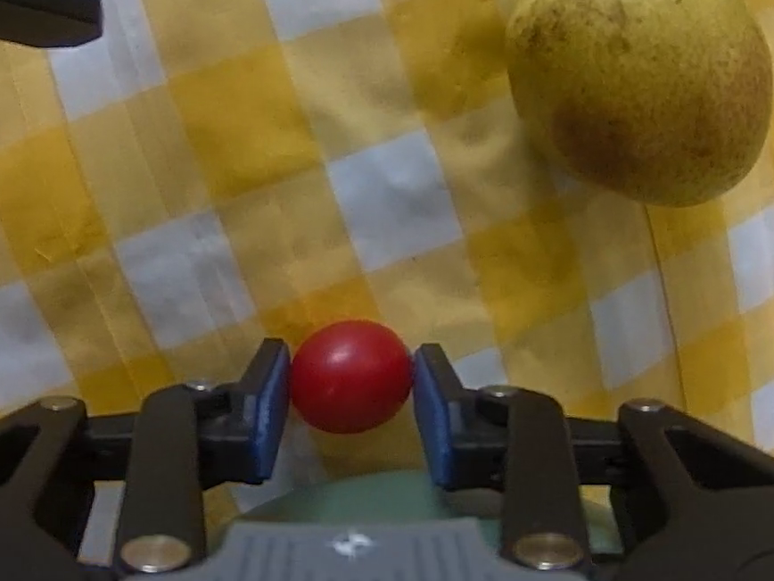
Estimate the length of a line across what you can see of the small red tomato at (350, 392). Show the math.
Actual size ≈ 2.5 cm
Edge pixels: (350, 320), (350, 433)
Apparent size = 433 - 320 = 113 px
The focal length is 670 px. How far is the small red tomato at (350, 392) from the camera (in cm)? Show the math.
Depth = focal length * actual size / apparent size = 670 * 2.5 / 113 = 14.8 cm
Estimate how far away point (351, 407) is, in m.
0.137
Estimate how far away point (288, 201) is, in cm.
16.5
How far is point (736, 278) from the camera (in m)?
0.190
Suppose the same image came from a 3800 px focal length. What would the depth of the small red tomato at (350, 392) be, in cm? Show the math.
Depth = focal length * actual size / apparent size = 3800 * 2.5 / 113 = 84.1 cm
